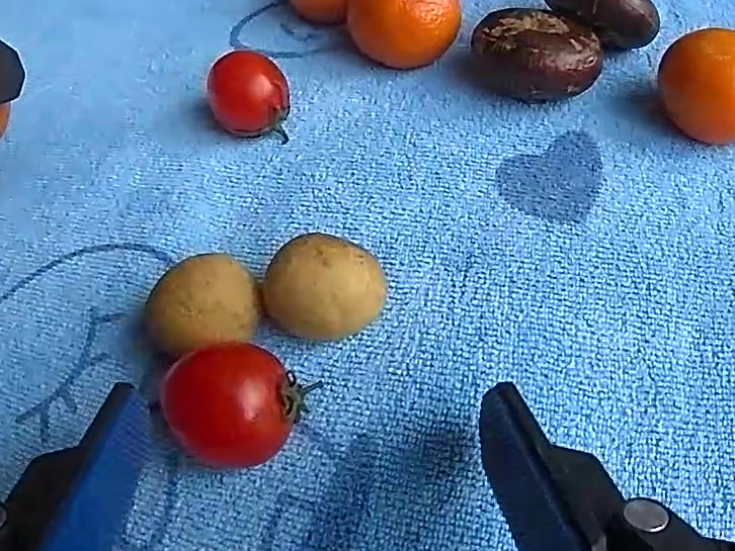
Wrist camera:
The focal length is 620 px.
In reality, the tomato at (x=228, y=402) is 0.028 metres wide.
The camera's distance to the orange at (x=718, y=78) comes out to 0.147 metres.
